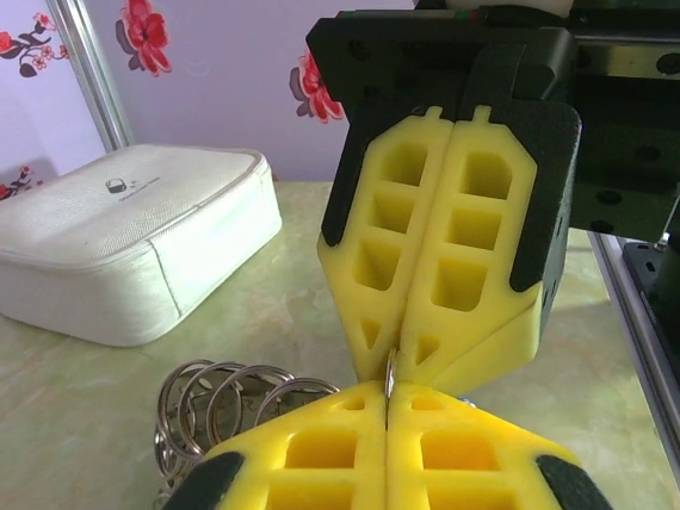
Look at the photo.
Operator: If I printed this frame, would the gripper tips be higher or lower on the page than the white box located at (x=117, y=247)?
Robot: Lower.
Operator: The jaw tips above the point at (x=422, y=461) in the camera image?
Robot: Yes.
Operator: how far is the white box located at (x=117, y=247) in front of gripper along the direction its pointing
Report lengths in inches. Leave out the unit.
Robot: 10
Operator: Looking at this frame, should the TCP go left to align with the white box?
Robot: Yes.
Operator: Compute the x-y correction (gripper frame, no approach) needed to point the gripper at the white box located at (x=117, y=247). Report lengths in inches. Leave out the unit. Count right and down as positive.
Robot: (-9, 5)
